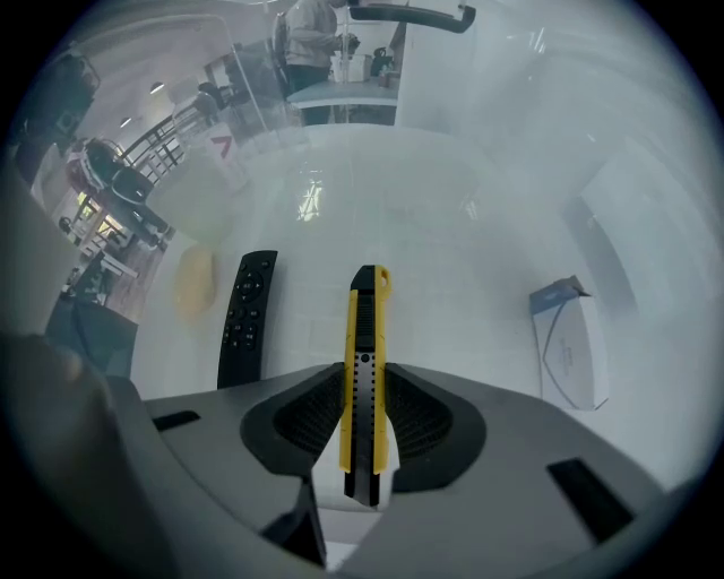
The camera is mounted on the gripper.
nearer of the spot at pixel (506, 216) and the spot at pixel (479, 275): The spot at pixel (479, 275).
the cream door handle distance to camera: No cream door handle in this image.
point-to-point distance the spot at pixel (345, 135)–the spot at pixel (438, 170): 0.20 m.
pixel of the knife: (365, 329)
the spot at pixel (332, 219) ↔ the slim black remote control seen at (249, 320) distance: 0.14 m.
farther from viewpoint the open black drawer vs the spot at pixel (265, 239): Not in view.
